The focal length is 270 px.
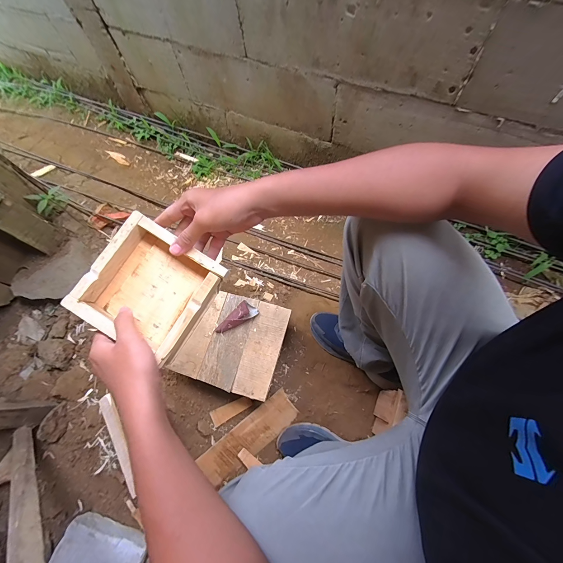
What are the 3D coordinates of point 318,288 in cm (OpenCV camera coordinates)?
(12.1, 2.3, 87.6)

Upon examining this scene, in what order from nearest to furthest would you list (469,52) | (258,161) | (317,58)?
(469,52) < (317,58) < (258,161)

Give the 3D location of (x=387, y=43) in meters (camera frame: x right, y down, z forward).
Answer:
(0.239, -0.536, 0.610)

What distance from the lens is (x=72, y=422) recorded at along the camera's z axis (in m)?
0.79

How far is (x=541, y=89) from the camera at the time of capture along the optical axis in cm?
53.3

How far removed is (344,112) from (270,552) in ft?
3.15

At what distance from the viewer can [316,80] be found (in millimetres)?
764

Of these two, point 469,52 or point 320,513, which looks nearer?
point 320,513

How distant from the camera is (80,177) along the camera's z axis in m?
1.18

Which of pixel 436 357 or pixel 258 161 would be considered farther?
pixel 258 161

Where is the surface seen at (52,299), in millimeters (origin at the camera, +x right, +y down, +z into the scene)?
(-783, 61, 924)

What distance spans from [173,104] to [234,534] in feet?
4.54

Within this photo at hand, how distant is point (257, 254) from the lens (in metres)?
0.95

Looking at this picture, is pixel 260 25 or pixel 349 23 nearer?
pixel 349 23

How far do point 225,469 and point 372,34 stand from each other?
3.650ft

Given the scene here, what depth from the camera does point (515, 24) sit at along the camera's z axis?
1.566ft

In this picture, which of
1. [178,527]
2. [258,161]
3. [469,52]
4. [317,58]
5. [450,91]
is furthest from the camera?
[258,161]

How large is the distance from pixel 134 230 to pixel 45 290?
2.603ft

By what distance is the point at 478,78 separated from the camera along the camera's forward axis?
0.57 meters

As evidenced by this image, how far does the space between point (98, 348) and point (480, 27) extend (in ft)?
2.73

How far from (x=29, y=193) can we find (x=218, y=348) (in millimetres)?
879

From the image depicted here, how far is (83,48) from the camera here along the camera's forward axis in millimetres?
1097

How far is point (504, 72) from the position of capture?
539mm
